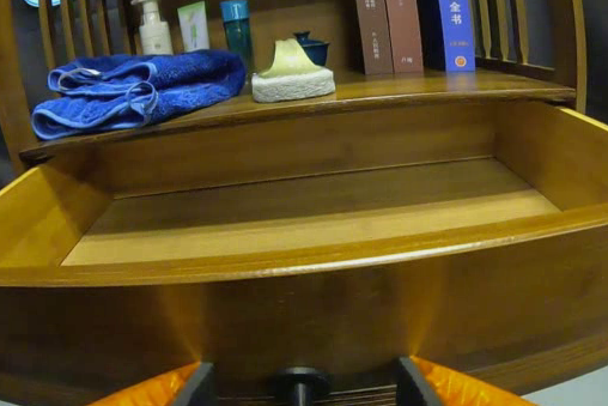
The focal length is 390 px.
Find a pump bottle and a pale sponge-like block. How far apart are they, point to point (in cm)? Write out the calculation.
Pump bottle: at (152, 25), depth ≈ 47.6 cm
Pale sponge-like block: at (292, 84), depth ≈ 30.6 cm
Gap in the image plane ≈ 27.6 cm
Depth gap = 47.6 - 30.6 = 17.0 cm
Straight-line distance = √(gap in the image plane² + depth gap²) = √(27.6² + 17.0²) = 32.4 cm
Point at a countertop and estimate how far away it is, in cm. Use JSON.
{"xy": [439, 89], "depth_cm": 30.5}
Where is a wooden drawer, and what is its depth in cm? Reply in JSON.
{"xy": [308, 310], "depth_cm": 11.7}
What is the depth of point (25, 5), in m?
0.76
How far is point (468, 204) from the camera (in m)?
0.34
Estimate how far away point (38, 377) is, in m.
0.14
